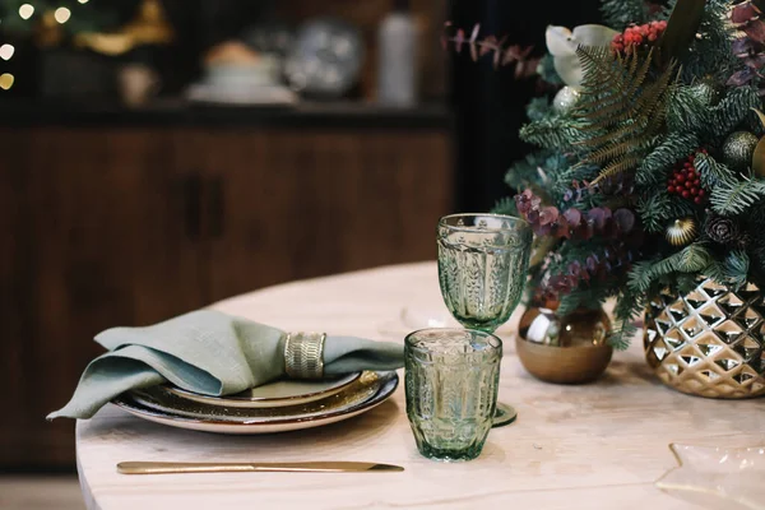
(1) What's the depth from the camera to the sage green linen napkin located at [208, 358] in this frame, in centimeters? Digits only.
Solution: 133.7
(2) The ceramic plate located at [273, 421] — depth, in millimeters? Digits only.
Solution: 1268
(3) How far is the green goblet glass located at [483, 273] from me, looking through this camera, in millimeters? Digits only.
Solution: 1318
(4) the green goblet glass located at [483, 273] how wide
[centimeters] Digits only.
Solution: 7.5
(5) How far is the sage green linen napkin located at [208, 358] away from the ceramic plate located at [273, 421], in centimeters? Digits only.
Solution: 10.3
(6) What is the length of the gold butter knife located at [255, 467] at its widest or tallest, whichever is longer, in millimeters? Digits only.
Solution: 229
